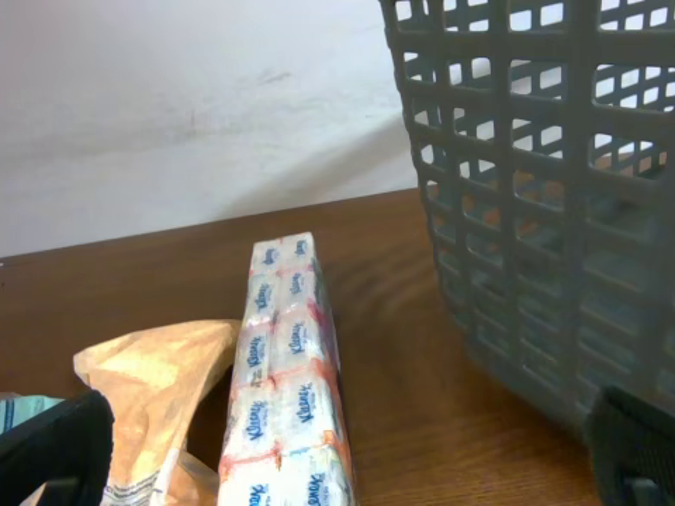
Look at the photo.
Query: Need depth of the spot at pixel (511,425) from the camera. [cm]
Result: 27.8 centimeters
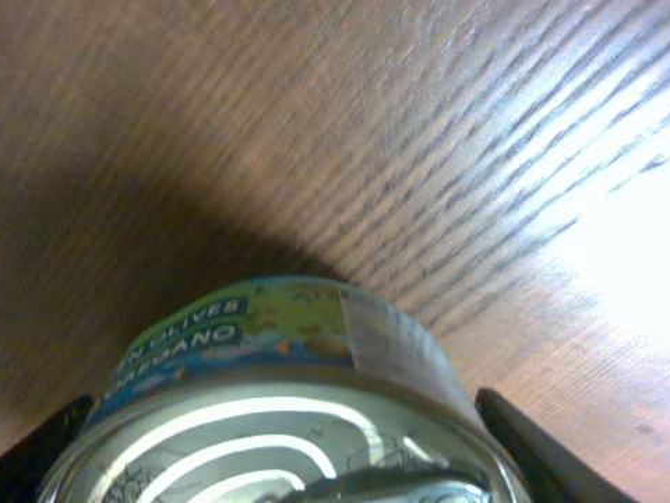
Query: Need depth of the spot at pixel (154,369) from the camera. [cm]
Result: 6.6 centimeters
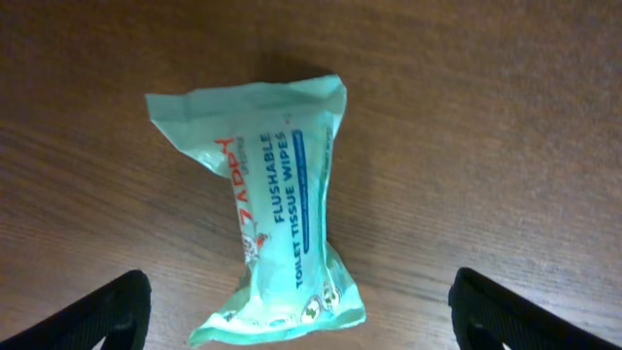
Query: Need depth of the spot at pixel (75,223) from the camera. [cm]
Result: 17.4 centimeters
